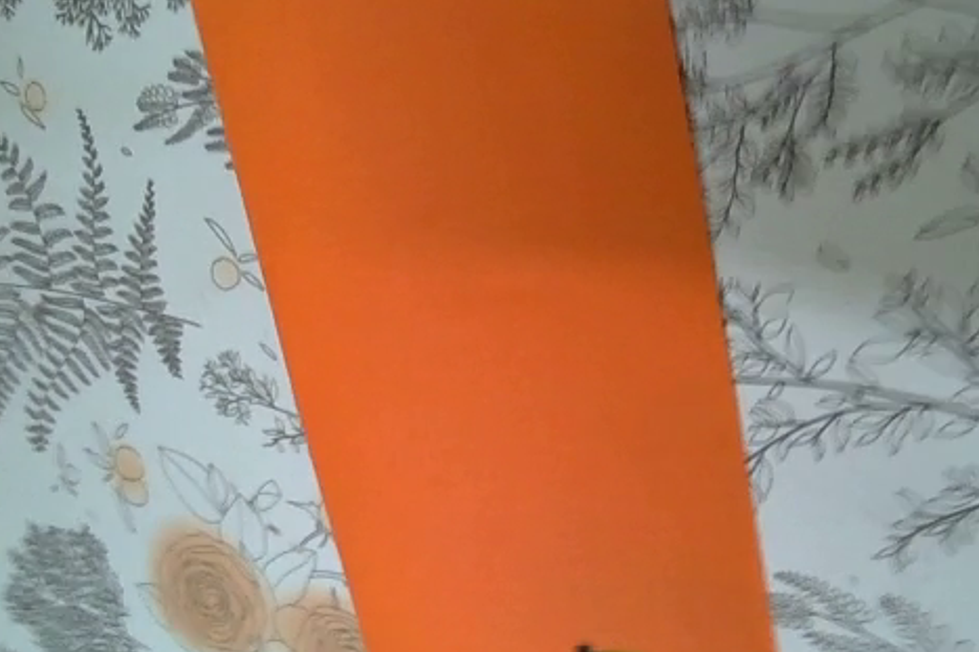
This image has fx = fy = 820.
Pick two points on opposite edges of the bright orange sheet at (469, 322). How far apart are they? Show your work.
Real size ~ 9.4 cm
Opposite edges: (287, 355), (712, 280)
Size in pixels = sqrt((712 - 287)**2 + (355 - 280)**2) = 432 px
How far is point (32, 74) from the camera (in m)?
0.210
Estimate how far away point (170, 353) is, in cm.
21.1
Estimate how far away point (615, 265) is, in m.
0.155
